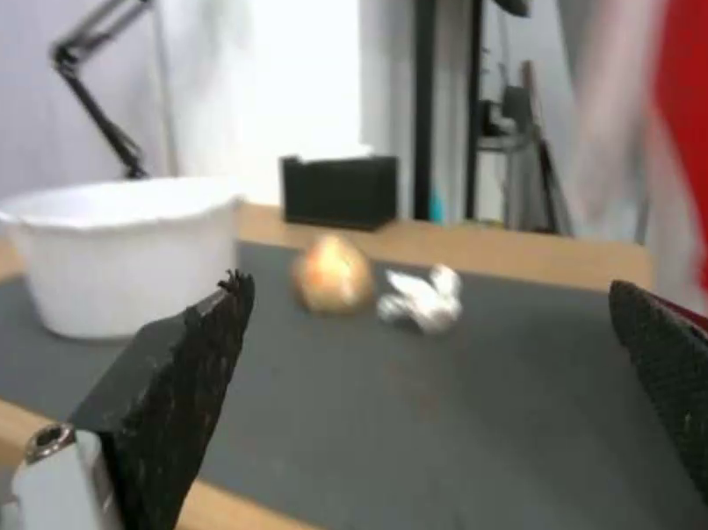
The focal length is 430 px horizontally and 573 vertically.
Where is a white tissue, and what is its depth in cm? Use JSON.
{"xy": [430, 301], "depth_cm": 42.1}
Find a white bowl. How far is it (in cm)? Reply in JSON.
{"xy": [117, 253], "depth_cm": 38.0}
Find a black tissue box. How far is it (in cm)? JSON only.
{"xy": [351, 191], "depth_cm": 82.9}
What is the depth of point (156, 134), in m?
1.095
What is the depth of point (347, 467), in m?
0.279
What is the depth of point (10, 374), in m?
0.358
